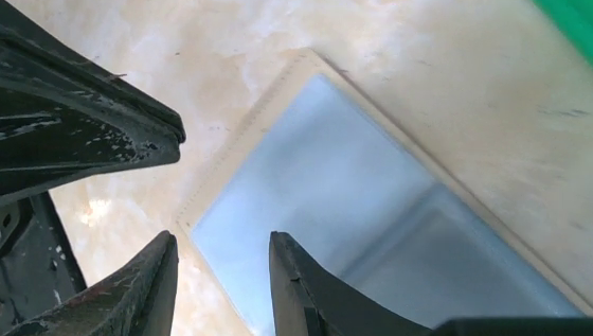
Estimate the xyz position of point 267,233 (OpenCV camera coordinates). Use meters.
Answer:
(-0.013, 0.028, 0.196)

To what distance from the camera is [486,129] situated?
0.159m

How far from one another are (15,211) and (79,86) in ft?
0.714

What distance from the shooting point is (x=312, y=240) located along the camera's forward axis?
18.5 cm

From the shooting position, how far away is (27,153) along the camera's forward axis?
0.417 ft

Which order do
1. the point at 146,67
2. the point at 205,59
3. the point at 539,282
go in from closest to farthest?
1. the point at 539,282
2. the point at 205,59
3. the point at 146,67

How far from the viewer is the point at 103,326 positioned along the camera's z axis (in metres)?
0.069

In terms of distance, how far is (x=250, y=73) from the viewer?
0.209 meters

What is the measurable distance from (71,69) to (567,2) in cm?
12.7

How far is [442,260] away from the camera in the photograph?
0.516 ft

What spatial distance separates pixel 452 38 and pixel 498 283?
0.083 meters

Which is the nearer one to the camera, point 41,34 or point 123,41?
point 41,34

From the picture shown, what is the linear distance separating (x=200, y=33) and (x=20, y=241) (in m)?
0.194

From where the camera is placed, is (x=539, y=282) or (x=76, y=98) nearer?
(x=76, y=98)

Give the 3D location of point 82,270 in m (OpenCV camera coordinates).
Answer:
(-0.131, 0.063, 0.263)

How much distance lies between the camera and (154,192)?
234mm

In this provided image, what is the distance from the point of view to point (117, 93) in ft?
0.409

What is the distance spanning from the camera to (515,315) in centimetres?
14.5

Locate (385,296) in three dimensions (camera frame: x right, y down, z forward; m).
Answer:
(0.031, 0.045, 0.165)

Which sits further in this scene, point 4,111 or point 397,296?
point 397,296

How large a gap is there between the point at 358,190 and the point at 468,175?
3.8 centimetres

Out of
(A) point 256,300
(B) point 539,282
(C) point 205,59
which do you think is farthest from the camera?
(C) point 205,59
